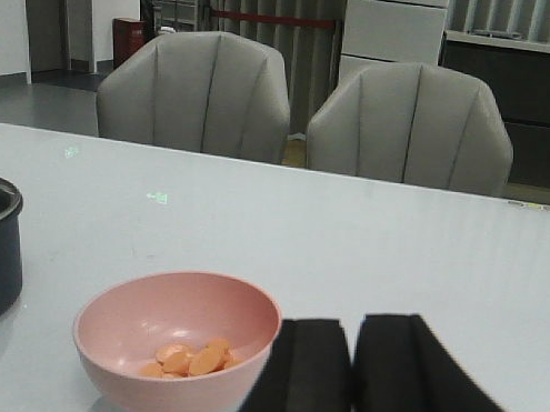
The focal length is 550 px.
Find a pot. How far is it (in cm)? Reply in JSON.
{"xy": [5, 201], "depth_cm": 47.2}
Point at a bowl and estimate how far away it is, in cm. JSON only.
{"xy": [150, 312], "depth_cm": 41.4}
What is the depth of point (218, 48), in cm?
141.0
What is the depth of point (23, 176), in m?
0.75
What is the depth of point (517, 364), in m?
0.47
